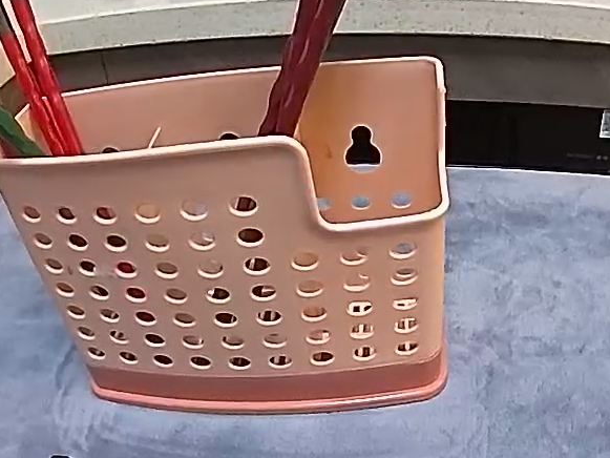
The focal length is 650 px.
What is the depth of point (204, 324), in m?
0.275
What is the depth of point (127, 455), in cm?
29.2
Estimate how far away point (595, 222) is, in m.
0.401
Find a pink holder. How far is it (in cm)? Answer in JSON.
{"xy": [214, 270], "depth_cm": 25.6}
